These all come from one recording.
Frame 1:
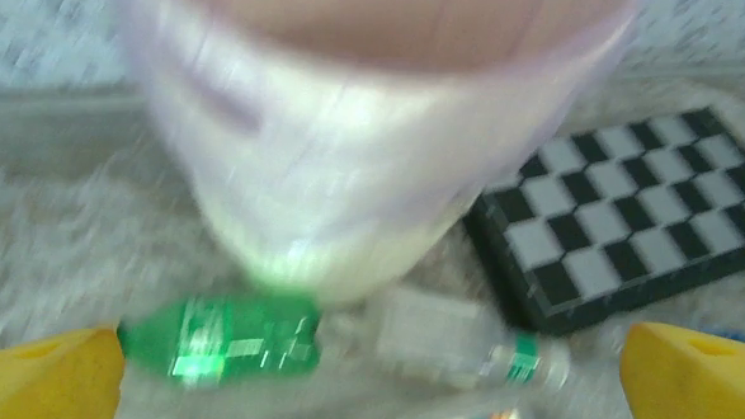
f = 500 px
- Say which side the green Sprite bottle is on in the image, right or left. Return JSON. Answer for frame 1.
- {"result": "left"}
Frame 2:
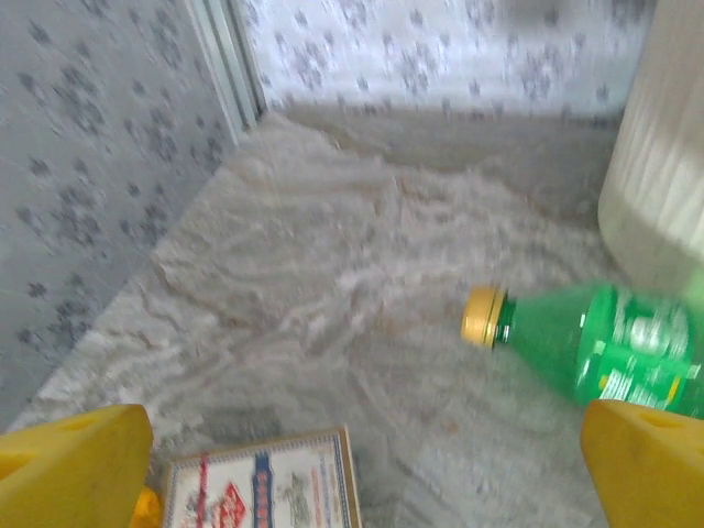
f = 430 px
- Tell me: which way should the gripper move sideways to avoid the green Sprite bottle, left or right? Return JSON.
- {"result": "left"}
